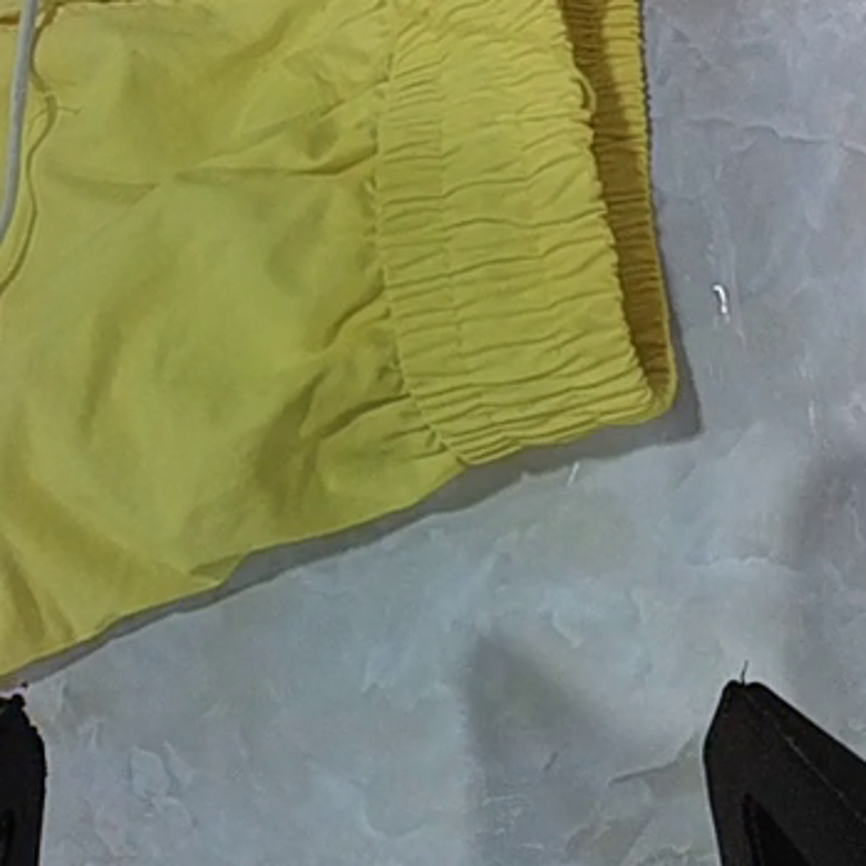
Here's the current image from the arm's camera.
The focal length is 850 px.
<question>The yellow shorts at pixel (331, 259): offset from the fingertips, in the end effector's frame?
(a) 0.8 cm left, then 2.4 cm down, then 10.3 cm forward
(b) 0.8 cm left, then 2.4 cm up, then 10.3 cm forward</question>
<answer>(b) 0.8 cm left, then 2.4 cm up, then 10.3 cm forward</answer>
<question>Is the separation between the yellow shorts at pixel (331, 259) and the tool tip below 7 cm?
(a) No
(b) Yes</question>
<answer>(a) No</answer>
